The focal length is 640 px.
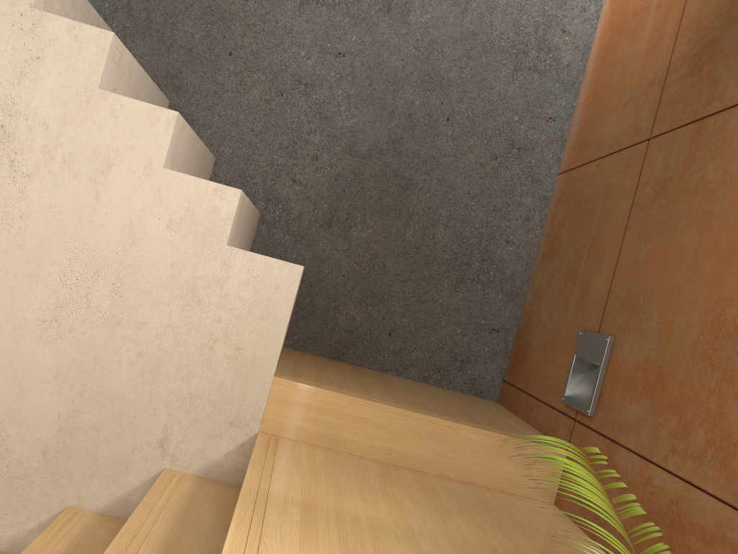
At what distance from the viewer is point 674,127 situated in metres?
2.00

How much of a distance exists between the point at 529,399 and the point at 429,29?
1668mm

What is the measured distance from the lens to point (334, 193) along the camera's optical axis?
283cm

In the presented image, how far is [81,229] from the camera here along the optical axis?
6.43 ft

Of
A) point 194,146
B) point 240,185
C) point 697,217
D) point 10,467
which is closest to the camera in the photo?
point 697,217

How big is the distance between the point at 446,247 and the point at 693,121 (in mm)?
1206

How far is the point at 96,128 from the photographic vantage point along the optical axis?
6.44 feet

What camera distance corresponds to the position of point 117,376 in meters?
1.98

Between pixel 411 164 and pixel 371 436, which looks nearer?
pixel 371 436

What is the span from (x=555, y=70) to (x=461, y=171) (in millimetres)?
640

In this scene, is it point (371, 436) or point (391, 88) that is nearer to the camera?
point (371, 436)

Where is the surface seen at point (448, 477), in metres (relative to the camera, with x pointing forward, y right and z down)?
(2.08, 0.26, 0.65)

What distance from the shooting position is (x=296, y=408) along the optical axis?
2.03m

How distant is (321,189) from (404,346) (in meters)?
0.79

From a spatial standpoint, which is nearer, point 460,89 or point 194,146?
point 194,146

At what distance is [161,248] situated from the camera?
78.1 inches

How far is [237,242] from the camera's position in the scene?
226 centimetres

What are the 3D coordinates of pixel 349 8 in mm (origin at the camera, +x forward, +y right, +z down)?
(2833, -88, -1190)

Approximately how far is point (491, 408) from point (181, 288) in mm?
1377

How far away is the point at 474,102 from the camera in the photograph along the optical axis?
2.89 meters

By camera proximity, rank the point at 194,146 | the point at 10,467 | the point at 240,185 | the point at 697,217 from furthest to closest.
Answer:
the point at 240,185, the point at 194,146, the point at 10,467, the point at 697,217

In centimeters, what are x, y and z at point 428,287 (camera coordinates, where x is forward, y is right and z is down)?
(288, 27, 5)

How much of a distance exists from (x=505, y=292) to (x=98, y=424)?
1777 millimetres
